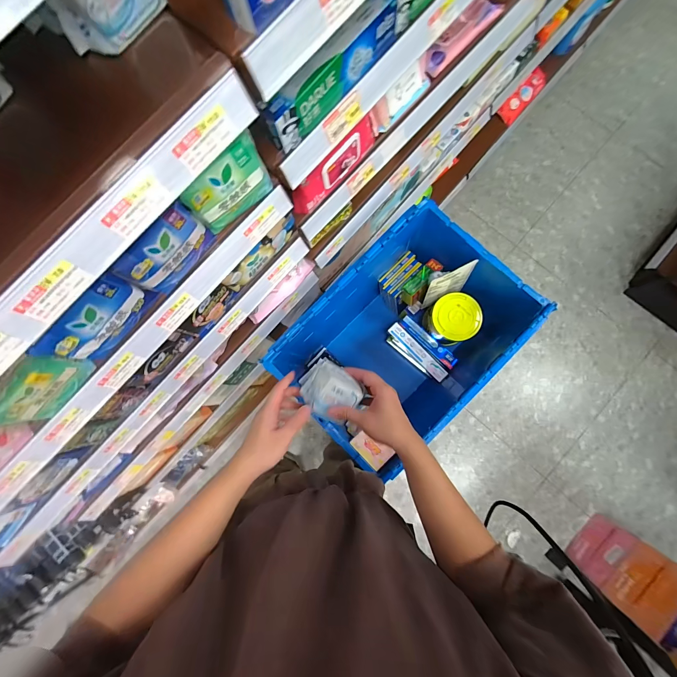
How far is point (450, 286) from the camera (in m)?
0.874
